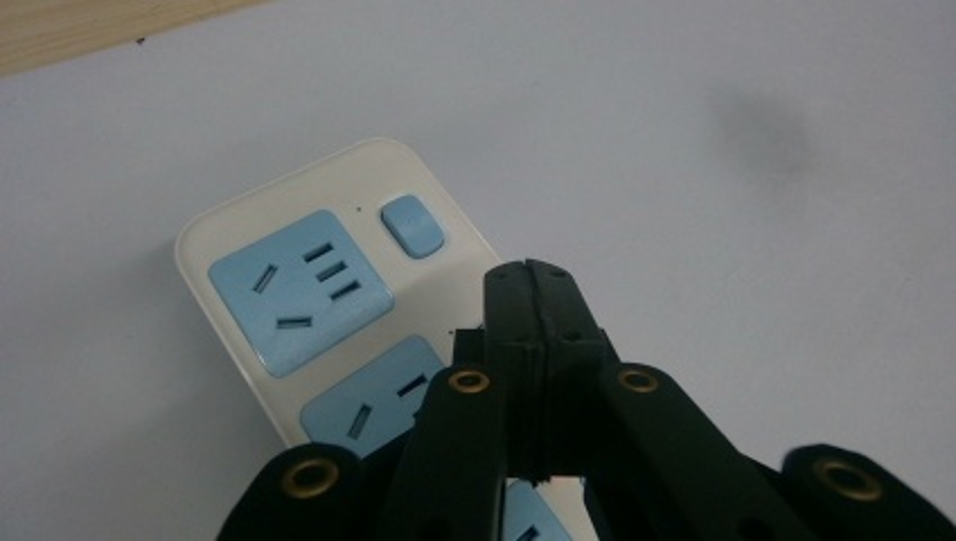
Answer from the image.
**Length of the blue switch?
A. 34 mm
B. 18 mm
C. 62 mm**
B

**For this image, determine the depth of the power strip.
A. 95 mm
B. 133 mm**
B

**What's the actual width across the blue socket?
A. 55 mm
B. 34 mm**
B

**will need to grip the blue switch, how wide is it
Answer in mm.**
12 mm

